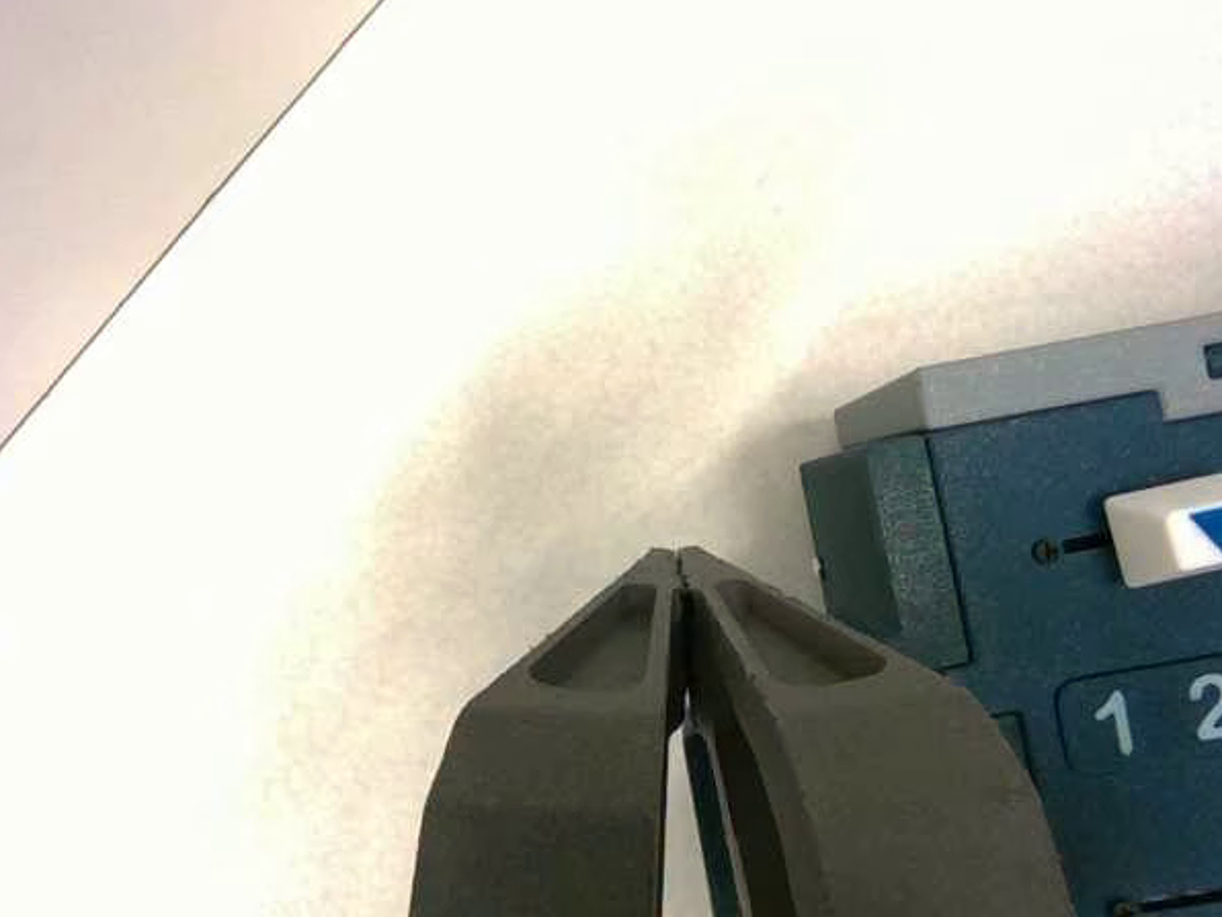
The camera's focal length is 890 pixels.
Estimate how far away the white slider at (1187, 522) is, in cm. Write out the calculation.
Physical span ≈ 1.5 cm
Endpoints: (1178, 480), (1199, 572)
Span in pixels = √((1199 − 1178)² + (572 − 480)²) = 94 px
Depth = focal length × physical span / span in pixels = 890 × 1.5 / 94 = 14.2 cm
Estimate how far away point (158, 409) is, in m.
0.25
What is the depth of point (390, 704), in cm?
24.1
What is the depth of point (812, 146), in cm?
24.7
